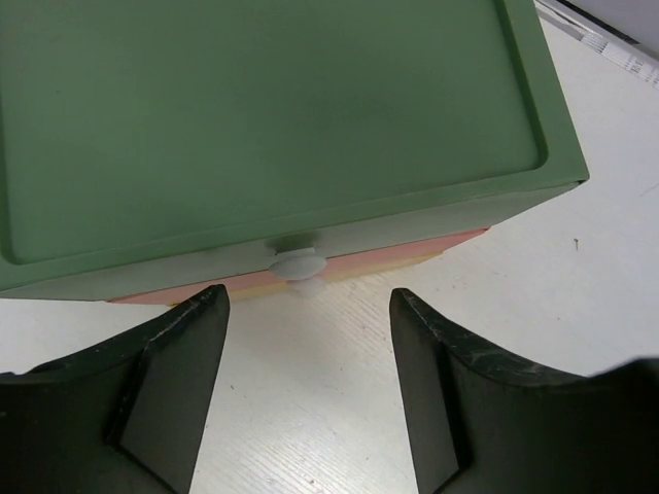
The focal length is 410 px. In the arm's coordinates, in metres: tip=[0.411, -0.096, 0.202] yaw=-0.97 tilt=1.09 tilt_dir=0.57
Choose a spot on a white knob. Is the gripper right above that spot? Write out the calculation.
White knob: pixel (296, 265)
Spot straight below the gripper: (301, 317)
Error right in the picture ≈ -0.003 m
Error up in the picture ≈ 0.011 m
Picture right, in the arm's axes = (cos(yaw), sin(yaw)) = (cos(-0.97), sin(-0.97)) = (0.565, -0.825)
Picture up, in the arm's axes = (-sin(yaw), cos(yaw)) = (0.825, 0.565)
Move = error right × picture right + error up × picture up = -0.003 × (0.565, -0.825) + 0.011 × (0.825, 0.565) = (0.007, 0.009) m
Target = tip + move = (0.411, -0.096) + (0.007, 0.009) = (0.418, -0.087) m
Length of the move = √(0.007² + 0.009²) = 0.011 m
Lined up (within 0.02 m)? 0.011 < 0.02, so yes
